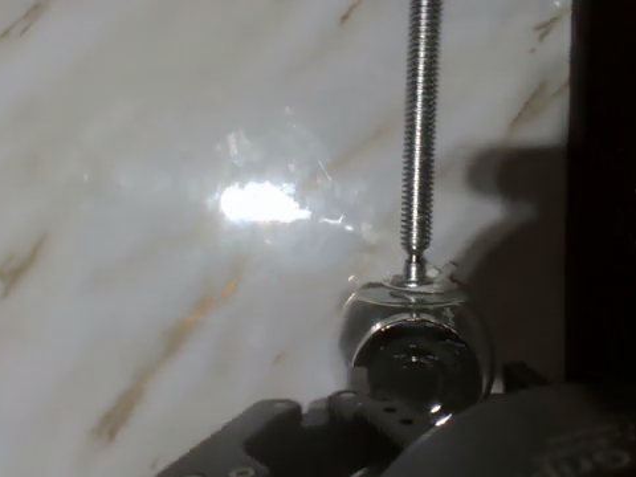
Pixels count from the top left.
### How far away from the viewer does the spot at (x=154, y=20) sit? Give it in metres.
0.323

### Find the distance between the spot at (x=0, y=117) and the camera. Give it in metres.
0.332

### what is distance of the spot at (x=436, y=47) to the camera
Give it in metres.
0.308

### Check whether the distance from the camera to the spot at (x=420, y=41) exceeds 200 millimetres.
yes

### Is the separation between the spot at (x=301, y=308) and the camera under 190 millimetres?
no

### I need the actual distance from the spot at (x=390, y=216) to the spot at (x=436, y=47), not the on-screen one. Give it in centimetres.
9.1

